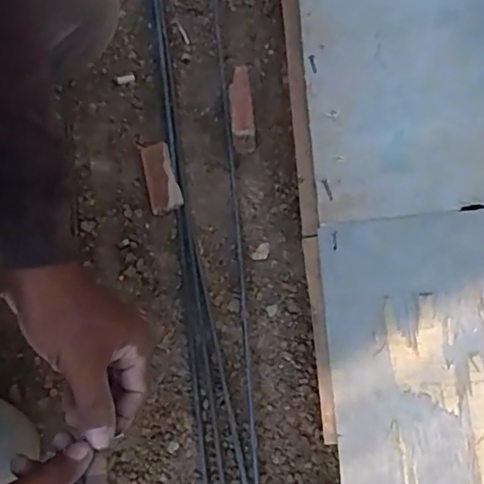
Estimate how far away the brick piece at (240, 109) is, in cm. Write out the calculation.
Edge pixels: (237, 66), (245, 154)
Actual size ≈ 10.1 cm
Size in the image = √((245 - 237)² + (154 - 66)²) = 88 px
Focal length ≈ 530 px
Depth = focal length · actual size / size in the image = 530 · 10.1 / 88 = 60.8 cm
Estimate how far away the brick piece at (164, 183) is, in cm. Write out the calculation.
Edge pixels: (150, 144), (170, 211)
Actual size ≈ 7.9 cm
Size in the image = √((170 - 150)² + (211 - 144)²) = 70 px
Depth = focal length · actual size / size in the image = 530 · 7.9 / 70 = 59.8 cm
